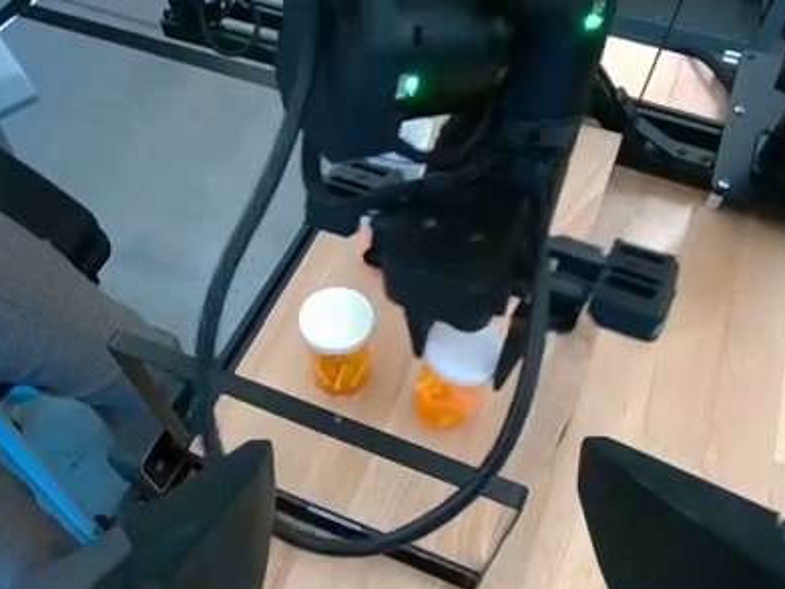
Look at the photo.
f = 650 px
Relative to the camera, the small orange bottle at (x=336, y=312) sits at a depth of 39 cm.
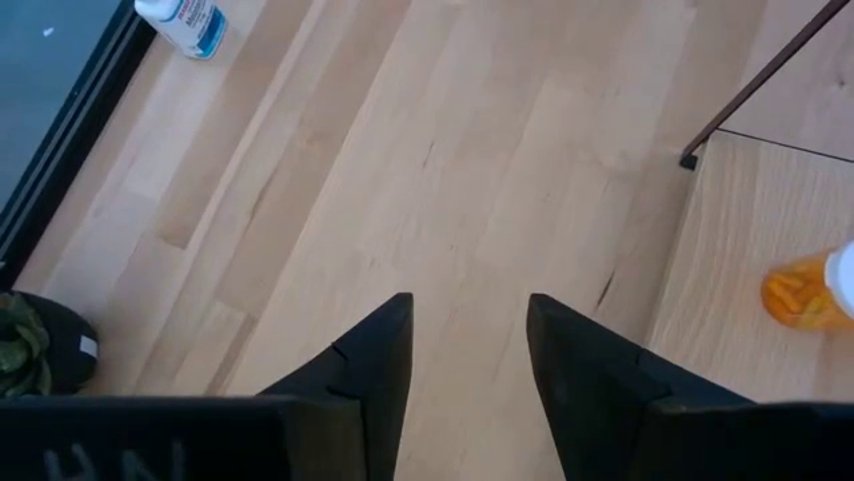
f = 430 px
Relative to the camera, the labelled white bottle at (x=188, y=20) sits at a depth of 38 cm.
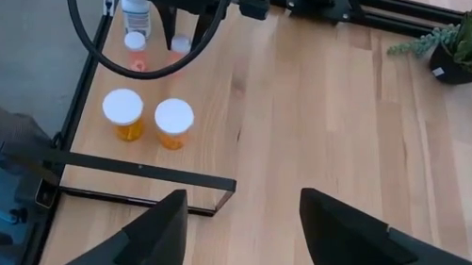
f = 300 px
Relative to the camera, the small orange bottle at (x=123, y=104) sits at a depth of 35 cm.
